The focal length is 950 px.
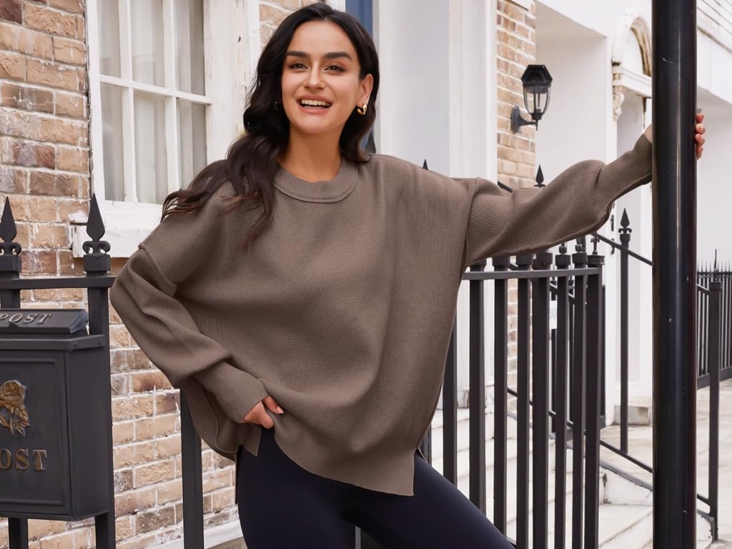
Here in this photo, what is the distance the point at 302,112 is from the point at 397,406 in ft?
2.00

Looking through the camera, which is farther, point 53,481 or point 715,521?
point 715,521

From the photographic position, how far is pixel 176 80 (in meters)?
4.04

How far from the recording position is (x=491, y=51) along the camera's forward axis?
5926mm

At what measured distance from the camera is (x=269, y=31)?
430 centimetres

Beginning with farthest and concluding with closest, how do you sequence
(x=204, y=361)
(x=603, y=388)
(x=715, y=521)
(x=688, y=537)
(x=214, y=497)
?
(x=603, y=388), (x=715, y=521), (x=214, y=497), (x=204, y=361), (x=688, y=537)

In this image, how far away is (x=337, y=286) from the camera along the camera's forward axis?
1.80 metres

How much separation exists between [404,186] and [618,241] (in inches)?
265

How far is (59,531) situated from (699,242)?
10899mm

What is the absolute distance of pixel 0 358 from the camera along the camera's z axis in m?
1.96

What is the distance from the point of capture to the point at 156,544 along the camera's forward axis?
374cm

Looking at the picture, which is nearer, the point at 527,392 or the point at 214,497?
the point at 527,392

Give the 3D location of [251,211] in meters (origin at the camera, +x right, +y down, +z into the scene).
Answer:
(-0.22, -0.12, 1.81)

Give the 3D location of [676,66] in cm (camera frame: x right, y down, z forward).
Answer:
(45, -30, 138)

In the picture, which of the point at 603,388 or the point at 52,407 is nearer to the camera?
the point at 52,407

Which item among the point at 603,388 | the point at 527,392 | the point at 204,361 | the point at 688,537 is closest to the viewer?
the point at 688,537

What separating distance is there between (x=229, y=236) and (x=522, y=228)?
0.60 m

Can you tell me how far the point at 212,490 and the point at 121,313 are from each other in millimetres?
2303

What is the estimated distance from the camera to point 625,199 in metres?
8.30

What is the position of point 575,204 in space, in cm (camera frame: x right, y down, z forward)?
(42, -14, 192)

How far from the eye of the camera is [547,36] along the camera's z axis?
7.64m

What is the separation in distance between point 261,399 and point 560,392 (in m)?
1.59

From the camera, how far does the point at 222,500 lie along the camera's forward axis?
404cm
